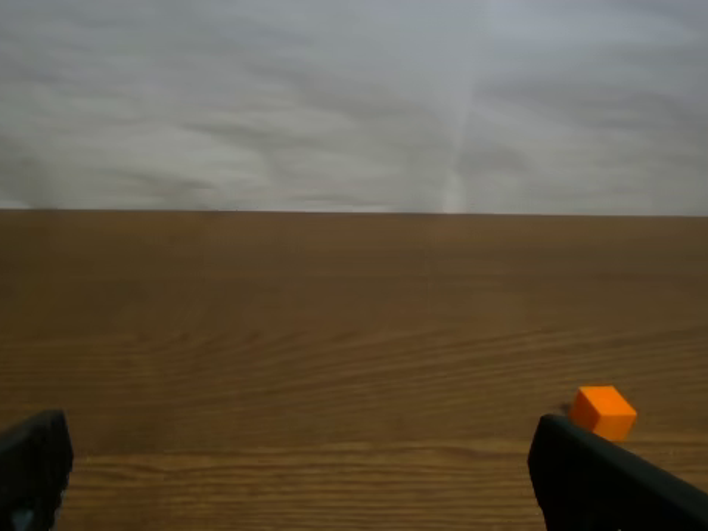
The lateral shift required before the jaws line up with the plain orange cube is 194 millimeters to the right.
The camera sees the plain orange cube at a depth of 317 millimeters.
